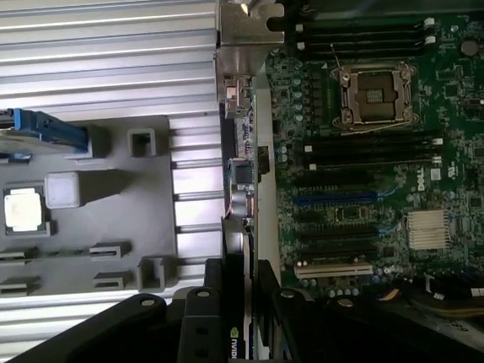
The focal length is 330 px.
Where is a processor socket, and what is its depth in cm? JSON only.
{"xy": [376, 89], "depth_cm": 38.2}
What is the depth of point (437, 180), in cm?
38.7
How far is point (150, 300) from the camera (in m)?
0.109
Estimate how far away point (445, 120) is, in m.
0.385
